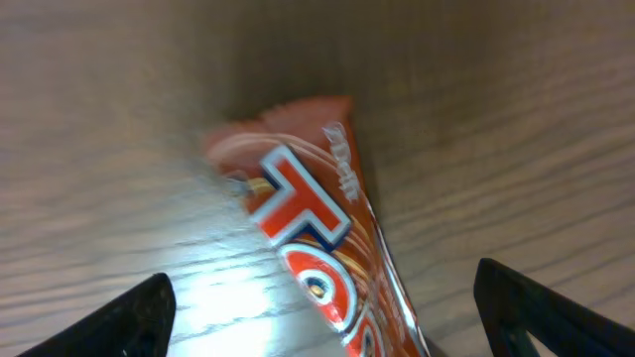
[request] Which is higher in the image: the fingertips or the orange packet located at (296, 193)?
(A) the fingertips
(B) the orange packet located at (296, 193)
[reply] B
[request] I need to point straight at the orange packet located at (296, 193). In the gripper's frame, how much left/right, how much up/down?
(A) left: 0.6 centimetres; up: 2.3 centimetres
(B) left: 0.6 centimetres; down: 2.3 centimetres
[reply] A
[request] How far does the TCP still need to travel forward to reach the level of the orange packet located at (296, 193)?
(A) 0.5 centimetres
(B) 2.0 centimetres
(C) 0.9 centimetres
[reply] B
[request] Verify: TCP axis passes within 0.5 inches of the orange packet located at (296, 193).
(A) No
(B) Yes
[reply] A
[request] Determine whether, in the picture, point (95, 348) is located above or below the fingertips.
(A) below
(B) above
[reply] A
